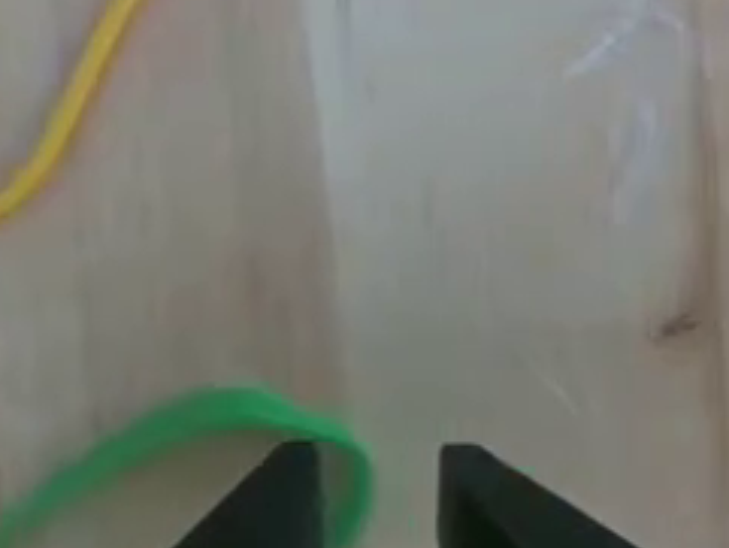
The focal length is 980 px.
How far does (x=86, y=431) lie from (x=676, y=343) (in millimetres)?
72

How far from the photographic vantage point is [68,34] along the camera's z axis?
119 mm

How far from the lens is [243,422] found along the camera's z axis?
118 millimetres

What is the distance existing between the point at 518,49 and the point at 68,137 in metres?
0.055

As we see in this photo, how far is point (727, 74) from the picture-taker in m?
0.119

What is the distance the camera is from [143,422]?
0.388 feet

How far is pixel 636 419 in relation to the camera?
0.390ft

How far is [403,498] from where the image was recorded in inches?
4.67

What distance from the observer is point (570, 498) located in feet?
0.390

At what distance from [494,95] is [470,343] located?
0.097ft

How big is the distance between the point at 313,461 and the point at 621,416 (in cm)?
4.2

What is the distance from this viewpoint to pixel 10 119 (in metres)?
0.118

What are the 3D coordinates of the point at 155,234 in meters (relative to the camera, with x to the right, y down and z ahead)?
(-0.025, -0.005, 0.118)

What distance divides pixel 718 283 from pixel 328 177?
48 millimetres

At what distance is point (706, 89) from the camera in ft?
0.391

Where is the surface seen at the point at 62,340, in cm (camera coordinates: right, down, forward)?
(-3.7, 0.8, 11.8)

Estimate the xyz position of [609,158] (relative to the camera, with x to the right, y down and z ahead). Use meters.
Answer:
(0.029, -0.013, 0.119)
